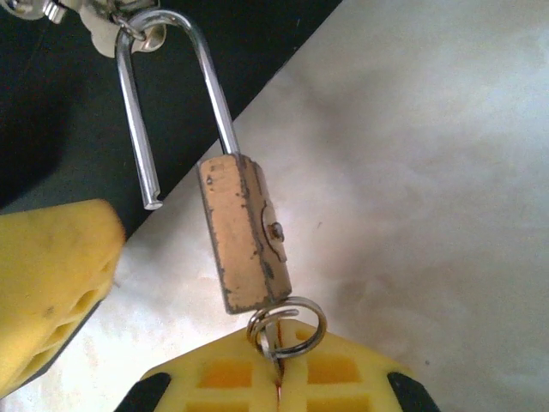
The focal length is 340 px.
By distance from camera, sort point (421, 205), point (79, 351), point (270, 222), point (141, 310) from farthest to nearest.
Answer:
point (79, 351) → point (141, 310) → point (421, 205) → point (270, 222)

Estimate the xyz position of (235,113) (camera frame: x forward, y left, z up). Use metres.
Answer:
(0.140, 0.016, 0.040)

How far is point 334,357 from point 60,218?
0.287 ft

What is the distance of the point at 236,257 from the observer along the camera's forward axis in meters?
0.06

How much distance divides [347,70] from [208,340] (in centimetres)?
11.4

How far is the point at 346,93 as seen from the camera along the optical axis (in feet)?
0.36

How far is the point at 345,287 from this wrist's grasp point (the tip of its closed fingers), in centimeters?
2.6

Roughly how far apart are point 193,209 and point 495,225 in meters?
0.11

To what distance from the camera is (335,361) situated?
0.233 ft

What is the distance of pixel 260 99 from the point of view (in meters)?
0.14

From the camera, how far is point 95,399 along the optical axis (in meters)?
0.18

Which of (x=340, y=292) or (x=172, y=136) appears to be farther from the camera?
(x=172, y=136)

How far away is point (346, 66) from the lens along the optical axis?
113mm

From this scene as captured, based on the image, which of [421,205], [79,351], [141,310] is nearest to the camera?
[421,205]

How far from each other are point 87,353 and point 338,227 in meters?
0.17

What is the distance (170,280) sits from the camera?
0.15 metres

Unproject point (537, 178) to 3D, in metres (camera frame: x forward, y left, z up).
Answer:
(0.078, -0.061, 0.007)

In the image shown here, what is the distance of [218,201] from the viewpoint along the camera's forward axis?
65 mm

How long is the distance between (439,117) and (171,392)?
9.2 centimetres

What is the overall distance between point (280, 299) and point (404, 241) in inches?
1.87

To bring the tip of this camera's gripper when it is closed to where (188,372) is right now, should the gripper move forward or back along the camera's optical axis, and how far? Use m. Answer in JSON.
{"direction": "back", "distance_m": 0.029}

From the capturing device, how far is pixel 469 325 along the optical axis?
0.08m

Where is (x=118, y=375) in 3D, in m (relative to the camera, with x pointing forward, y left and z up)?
(0.171, 0.080, -0.085)

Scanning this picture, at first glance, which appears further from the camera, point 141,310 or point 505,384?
point 141,310

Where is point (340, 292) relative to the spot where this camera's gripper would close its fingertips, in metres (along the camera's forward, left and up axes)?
(0.011, -0.020, 0.010)

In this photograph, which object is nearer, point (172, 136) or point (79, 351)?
point (172, 136)

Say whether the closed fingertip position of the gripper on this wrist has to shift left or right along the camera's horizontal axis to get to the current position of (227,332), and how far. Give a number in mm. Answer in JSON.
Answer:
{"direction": "left", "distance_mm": 19}
